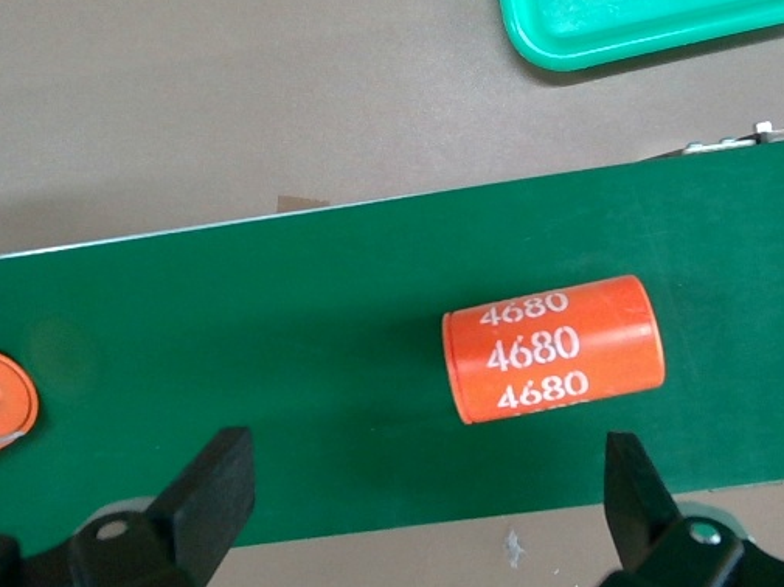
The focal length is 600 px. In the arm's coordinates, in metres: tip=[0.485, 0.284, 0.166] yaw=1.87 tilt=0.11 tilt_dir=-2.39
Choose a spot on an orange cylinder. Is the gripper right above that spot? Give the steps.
Orange cylinder: pixel (579, 343)
Where the gripper would land: (446, 406)
Error right in the image ≈ 0.044 m
Error up in the image ≈ 0.021 m
Image right, in the arm's axes = (cos(yaw), sin(yaw)) = (cos(1.87), sin(1.87)) = (-0.295, 0.956)
Image up, in the arm's axes = (-sin(yaw), cos(yaw)) = (-0.956, -0.295)
Move = error right × image right + error up × image up = 0.044 × (-0.295, 0.956) + 0.021 × (-0.956, -0.295) = (-0.033, 0.036) m
Goal = tip + move = (0.485, 0.284) + (-0.033, 0.036) = (0.452, 0.320) m
Length of the move = √((-0.033)² + 0.036²) = 0.049 m
Lined up (within 0.02 m)? 0.049 ≥ 0.02, so no
